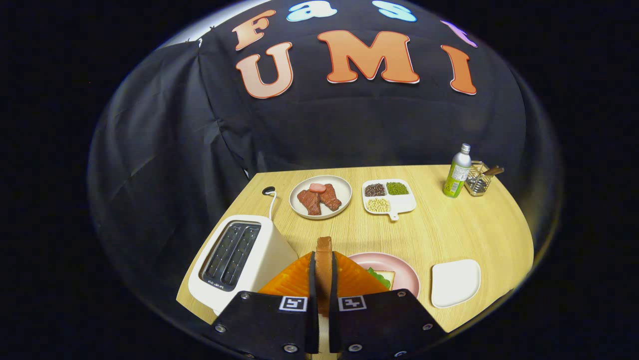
Depth estimate for the white toaster at (242, 257), please. Use centimetres. No need to be exact. Just the number. -> 19
depth from camera for the green bottle at (457, 172)
Use centimetres. No need to be exact. Just the number. -> 35
Is the point at (448, 223) less than 15 cm from the camera? Return a boolean. -> false
Tell me: the point at (364, 283) or the point at (337, 110), which is nearer the camera? -> point at (364, 283)
